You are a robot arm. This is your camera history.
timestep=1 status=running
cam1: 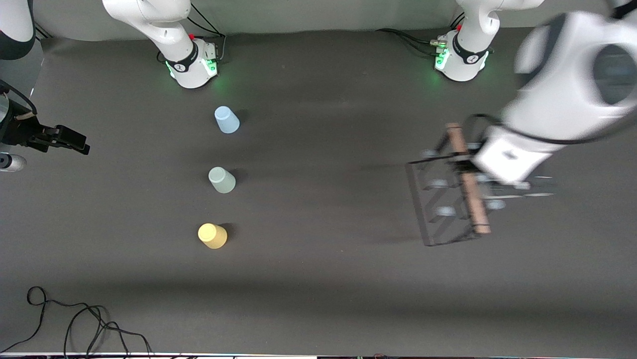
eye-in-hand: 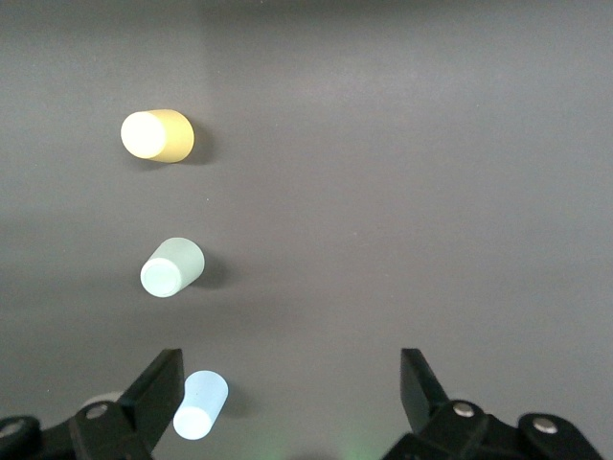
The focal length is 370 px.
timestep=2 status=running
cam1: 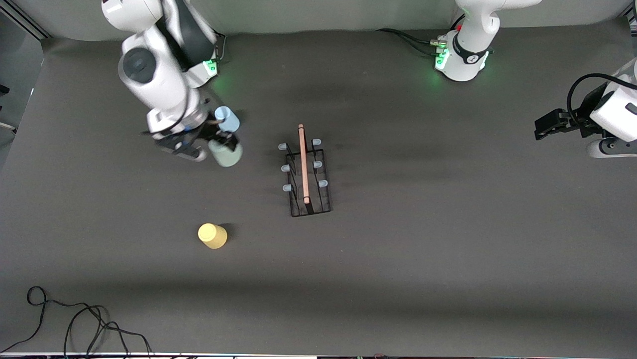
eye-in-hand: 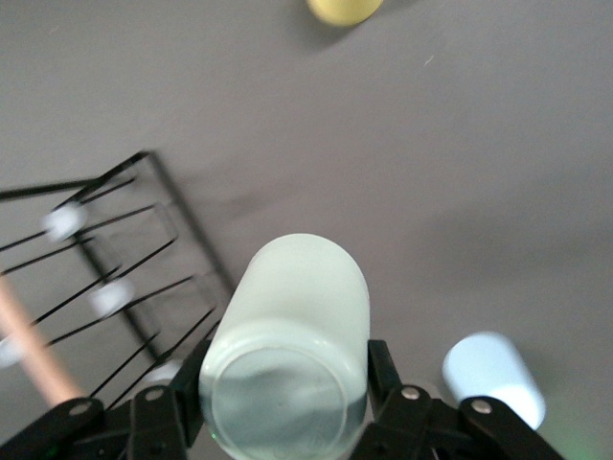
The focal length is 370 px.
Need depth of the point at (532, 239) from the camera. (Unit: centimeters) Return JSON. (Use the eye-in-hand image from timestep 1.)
{"answer_cm": 59.1}

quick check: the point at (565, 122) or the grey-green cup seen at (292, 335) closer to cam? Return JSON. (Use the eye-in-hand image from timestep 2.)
{"answer": "grey-green cup seen at (292, 335)"}

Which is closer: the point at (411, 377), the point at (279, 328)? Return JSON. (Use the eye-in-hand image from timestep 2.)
{"answer": "point at (279, 328)"}

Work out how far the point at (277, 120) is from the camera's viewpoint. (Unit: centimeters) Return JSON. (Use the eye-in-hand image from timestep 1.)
{"answer_cm": 53.9}

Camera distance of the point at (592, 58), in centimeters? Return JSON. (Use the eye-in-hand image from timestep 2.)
{"answer_cm": 34.0}

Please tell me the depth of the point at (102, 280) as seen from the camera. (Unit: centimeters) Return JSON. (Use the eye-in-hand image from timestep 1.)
{"answer_cm": 58.6}

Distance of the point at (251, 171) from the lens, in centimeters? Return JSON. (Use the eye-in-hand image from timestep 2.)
{"answer_cm": 38.7}

